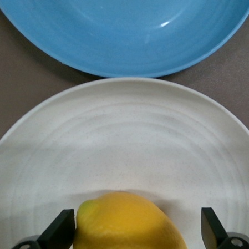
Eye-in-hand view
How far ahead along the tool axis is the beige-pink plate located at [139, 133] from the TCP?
1.3 cm
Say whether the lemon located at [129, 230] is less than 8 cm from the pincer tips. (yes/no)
yes
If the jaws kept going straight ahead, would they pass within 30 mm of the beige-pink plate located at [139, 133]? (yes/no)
no
